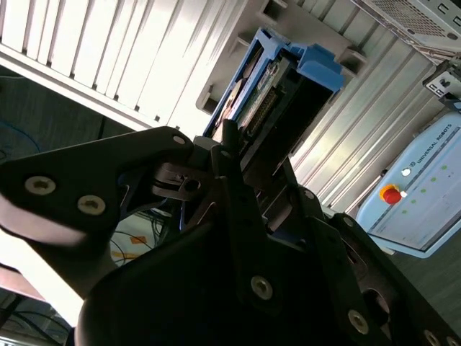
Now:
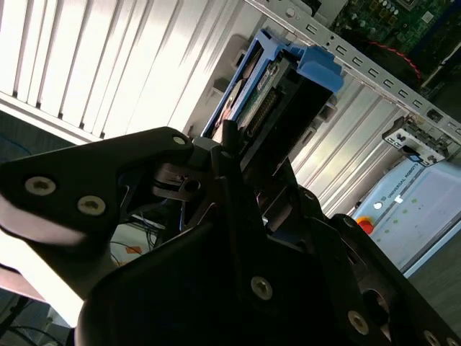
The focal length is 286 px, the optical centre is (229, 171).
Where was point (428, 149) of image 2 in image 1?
out of view
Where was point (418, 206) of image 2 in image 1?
[448, 173]
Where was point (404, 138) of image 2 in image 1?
[448, 84]
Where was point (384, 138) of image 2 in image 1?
[425, 86]
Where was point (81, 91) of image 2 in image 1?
[94, 48]
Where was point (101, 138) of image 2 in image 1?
[115, 101]
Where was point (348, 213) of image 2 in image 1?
[371, 184]
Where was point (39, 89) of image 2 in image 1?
[49, 48]
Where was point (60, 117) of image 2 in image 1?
[71, 77]
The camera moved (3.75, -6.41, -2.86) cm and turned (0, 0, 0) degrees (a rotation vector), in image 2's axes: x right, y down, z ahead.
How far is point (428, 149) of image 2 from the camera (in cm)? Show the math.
Same point in image 1: out of view, so can't triangulate
Depth by eye ≈ 38.2 cm
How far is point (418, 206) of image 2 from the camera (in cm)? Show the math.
Same point in image 1: (448, 173)
Lens distortion: small
Without the rotation = (448, 173) rotated by (0, 0, 0) degrees = (448, 173)
Shift in y = 173 - 206 = -33 px
Pixels from centre = 173 - 171 = 2 px
Depth = (focal length · move down - pixels from centre · move ahead) / shift = (286 · (-6.41) - 2 · (-2.86)) / (-33) = (-1833.26 - (-5.72)) / (-33) = -1827.54 / (-33) = 55.4 cm
